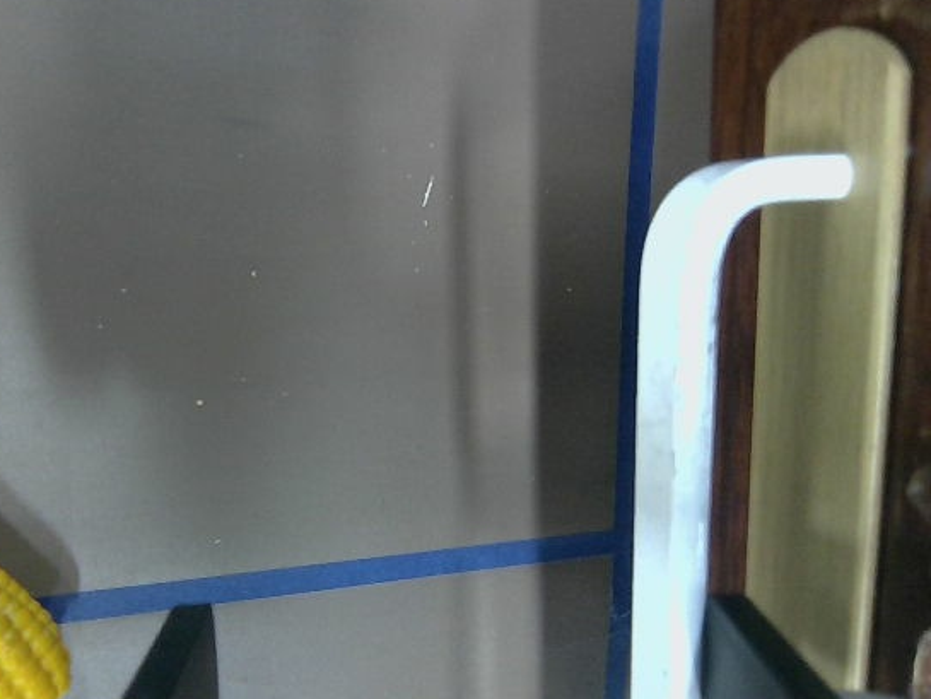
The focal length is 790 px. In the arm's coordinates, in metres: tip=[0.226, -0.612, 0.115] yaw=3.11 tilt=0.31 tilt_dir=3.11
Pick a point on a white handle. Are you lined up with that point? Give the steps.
White handle: at (684, 434)
Where the gripper would land: (323, 464)
Gap right in the picture ≈ 0.029 m
Gap up in the picture ≈ 0.042 m
Picture right, in the arm's axes = (cos(yaw), sin(yaw)) = (cos(3.11), sin(3.11)) = (-1.000, 0.032)
Picture up, in the arm's axes = (-sin(yaw), cos(yaw)) = (-0.032, -1.000)
Move = gap right × picture right + gap up × picture up = 0.029 × (-1.000, 0.032) + 0.042 × (-0.032, -1.000) = (-0.030, -0.041) m
New position = tip + move = (0.226, -0.612) + (-0.030, -0.041) = (0.196, -0.653) m
Length of the move = √((-0.030)² + (-0.041)²) = 0.051 m
Lined up (within 0.02 m)? 0.051 ≥ 0.02, so no
